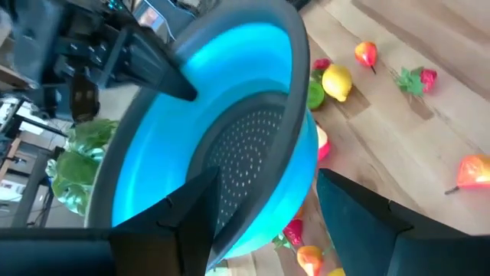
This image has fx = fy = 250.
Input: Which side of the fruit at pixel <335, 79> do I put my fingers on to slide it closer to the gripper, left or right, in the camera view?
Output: right
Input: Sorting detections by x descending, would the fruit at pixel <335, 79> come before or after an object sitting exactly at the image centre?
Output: before
